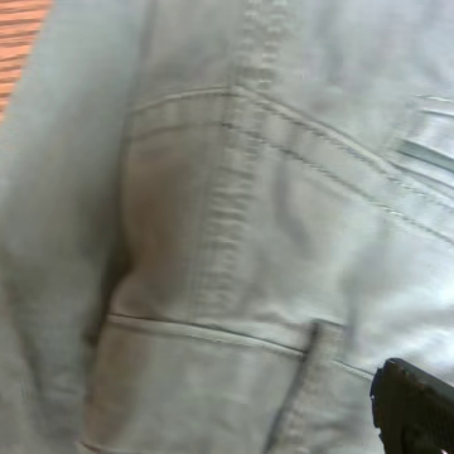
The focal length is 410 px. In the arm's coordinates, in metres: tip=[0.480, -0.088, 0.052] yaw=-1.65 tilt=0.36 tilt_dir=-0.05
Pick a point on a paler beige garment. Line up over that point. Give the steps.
Paler beige garment: pixel (275, 208)
Where the gripper would land: (182, 305)
Gap right in the picture ≈ 0.032 m
Gap up in the picture ≈ 0.036 m
Picture right, in the arm's axes = (cos(yaw), sin(yaw)) = (cos(-1.65), sin(-1.65)) = (-0.079, -0.997)
Picture up, in the arm's axes = (-sin(yaw), cos(yaw)) = (0.997, -0.079)
Move = gap right · picture right + gap up · picture up = 0.032 · (-0.079, -0.997) + 0.036 · (0.997, -0.079) = (0.033, -0.035) m
New position = tip + move = (0.480, -0.088) + (0.033, -0.035) = (0.513, -0.123) m
Distance to move = √(0.033² + (-0.035)²) = 0.048 m
Lined up before moving (within 0.02 m)? 0.048 ≥ 0.02, so no
